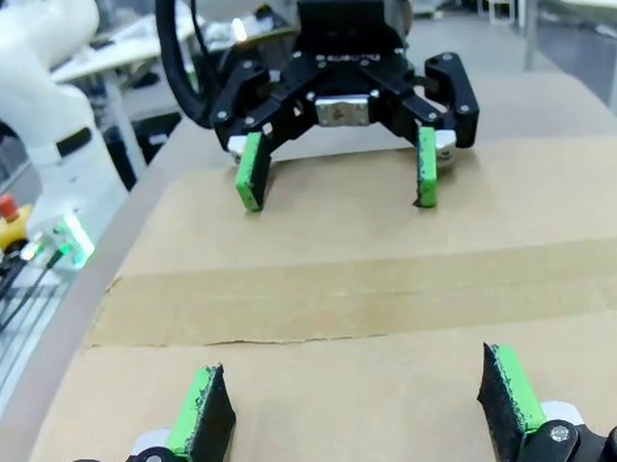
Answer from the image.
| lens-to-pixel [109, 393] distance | 6.6 in. |
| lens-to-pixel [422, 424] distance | 5.4 in. |
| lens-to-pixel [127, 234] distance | 18.0 in. |
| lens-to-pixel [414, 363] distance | 6.2 in. |
